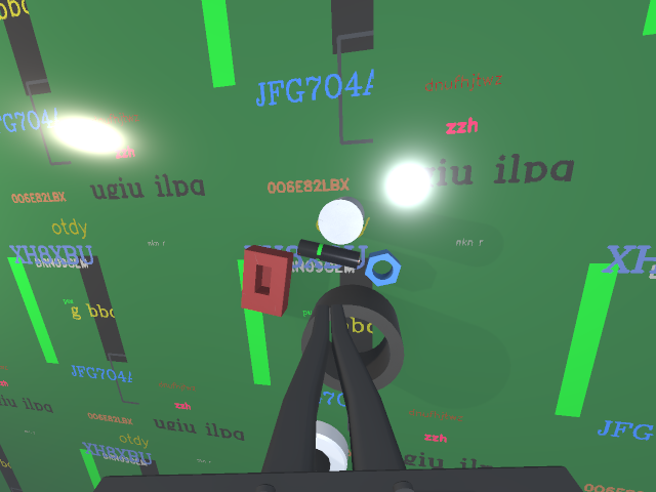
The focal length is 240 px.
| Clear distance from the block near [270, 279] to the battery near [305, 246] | 8 millimetres |
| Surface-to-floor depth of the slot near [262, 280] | 19 millimetres |
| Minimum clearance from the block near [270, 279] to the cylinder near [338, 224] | 55 millimetres |
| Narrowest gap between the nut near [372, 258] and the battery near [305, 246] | 8 millimetres |
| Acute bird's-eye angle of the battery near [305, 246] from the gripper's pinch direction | 12 deg |
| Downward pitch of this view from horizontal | 73 deg |
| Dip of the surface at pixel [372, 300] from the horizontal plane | 90 deg |
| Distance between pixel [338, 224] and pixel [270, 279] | 126 millimetres |
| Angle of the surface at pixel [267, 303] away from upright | 90 deg |
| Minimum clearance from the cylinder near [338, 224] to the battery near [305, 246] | 15 millimetres |
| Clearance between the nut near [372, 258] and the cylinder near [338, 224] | 30 millimetres |
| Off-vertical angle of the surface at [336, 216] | 90 deg |
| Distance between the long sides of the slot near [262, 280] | 17 millimetres |
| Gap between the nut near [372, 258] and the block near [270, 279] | 82 millimetres |
